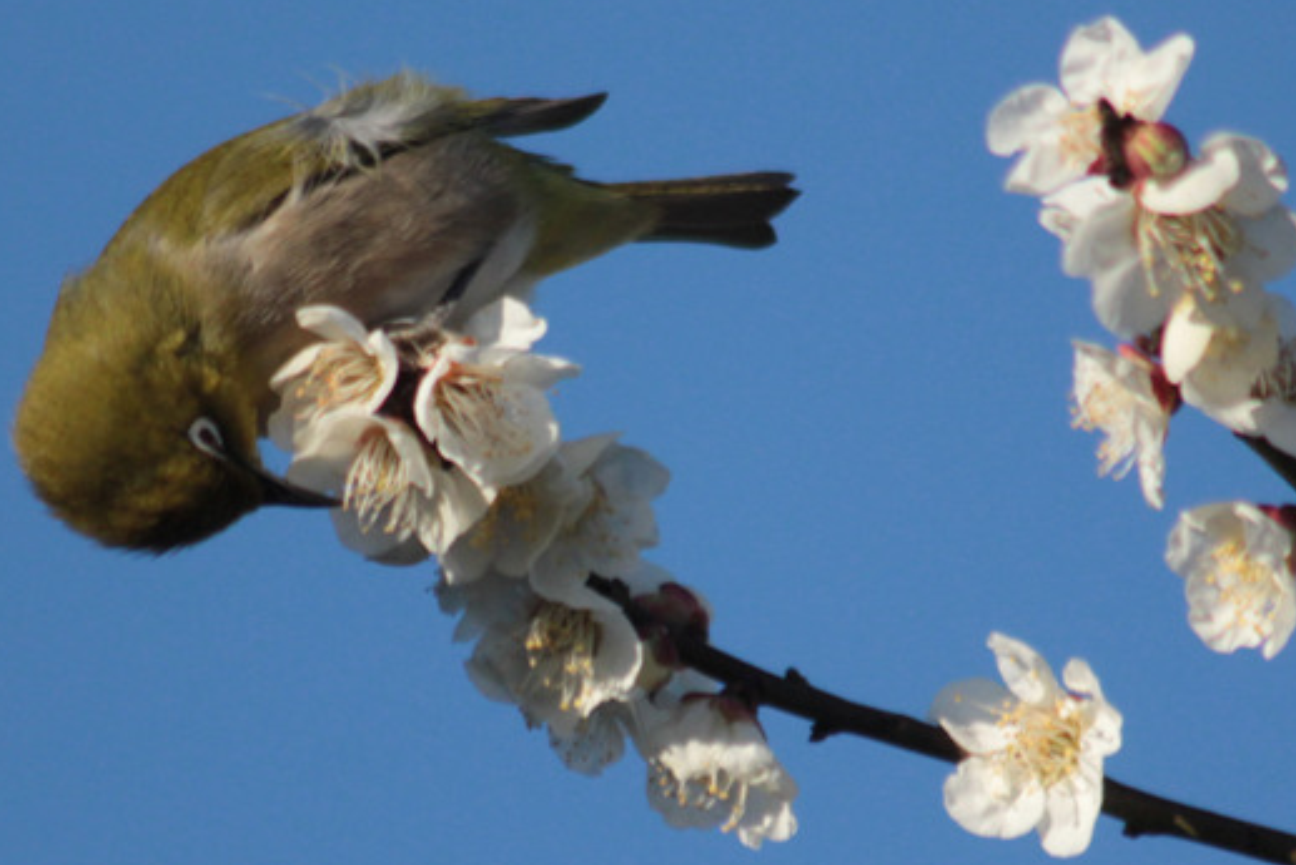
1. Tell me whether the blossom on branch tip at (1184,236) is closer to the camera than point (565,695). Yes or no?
yes
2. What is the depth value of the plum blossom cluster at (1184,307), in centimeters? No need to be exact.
35 centimeters
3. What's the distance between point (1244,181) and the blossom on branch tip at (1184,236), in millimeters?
9 millimeters
